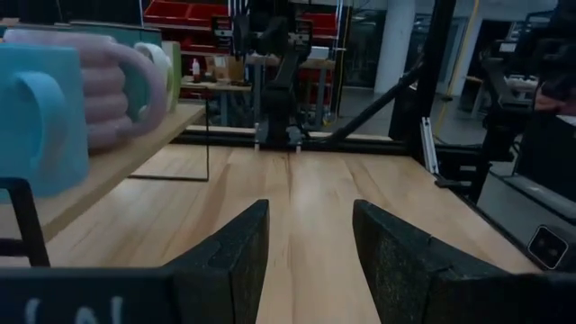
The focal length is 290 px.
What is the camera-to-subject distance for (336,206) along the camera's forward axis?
0.516 m

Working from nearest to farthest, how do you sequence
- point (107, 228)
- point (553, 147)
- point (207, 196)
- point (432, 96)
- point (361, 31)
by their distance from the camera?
point (107, 228) < point (207, 196) < point (432, 96) < point (553, 147) < point (361, 31)

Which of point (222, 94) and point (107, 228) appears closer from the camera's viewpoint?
point (107, 228)

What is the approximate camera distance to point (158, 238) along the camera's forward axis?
0.398 m

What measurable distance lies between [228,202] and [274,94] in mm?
329

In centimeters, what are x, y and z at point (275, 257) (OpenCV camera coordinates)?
(-1.9, 12.1, 38.0)

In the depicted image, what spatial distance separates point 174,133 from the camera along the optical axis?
37.6 centimetres

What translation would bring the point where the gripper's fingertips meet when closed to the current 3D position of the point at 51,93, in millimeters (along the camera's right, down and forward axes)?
(-152, -62, 62)

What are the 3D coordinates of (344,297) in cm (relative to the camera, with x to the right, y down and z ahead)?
(6.1, 14.9, 32.6)

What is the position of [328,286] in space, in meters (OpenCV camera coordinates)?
(0.044, 0.142, 0.340)

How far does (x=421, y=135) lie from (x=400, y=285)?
2.476 feet

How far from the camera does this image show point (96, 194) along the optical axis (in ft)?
0.721

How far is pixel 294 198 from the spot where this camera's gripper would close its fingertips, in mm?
427

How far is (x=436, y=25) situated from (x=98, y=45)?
70.1 centimetres

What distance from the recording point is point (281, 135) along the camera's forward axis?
30.55 inches

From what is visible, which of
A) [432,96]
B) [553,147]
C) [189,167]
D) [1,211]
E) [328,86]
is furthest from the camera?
[328,86]

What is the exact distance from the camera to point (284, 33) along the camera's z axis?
20.07 inches

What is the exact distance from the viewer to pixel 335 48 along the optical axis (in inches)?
142.02

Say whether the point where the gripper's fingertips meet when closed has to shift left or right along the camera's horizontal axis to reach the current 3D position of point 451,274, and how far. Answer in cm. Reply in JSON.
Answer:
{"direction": "right", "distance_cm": 2.2}

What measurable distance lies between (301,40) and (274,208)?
310 mm

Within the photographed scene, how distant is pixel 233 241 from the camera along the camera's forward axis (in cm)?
7.1

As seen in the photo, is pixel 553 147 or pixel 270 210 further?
pixel 553 147

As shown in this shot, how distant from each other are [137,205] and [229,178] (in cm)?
17.8

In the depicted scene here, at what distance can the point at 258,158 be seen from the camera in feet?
2.321

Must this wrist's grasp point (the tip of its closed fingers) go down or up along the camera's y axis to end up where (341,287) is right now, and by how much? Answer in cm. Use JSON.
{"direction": "down", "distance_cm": 12.4}

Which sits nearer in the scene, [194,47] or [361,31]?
[194,47]

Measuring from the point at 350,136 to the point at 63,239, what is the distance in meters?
0.713
